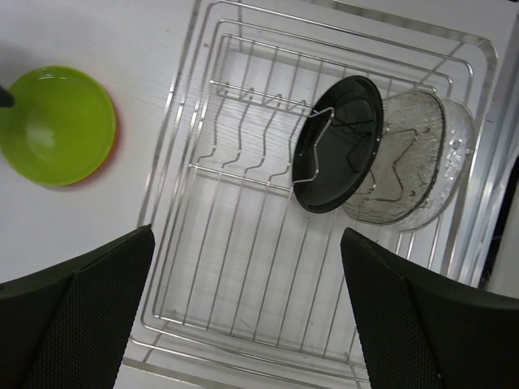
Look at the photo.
To bring the green plate at 58,129 to the horizontal middle of the image, push it to the right.
To line the black plate at 349,145 up with the gripper, the robot's other arm would have to move it in this image to the left.
Moving the black plate at 349,145 over to the rack at 247,277 requires a horizontal shift in the frame to the left.
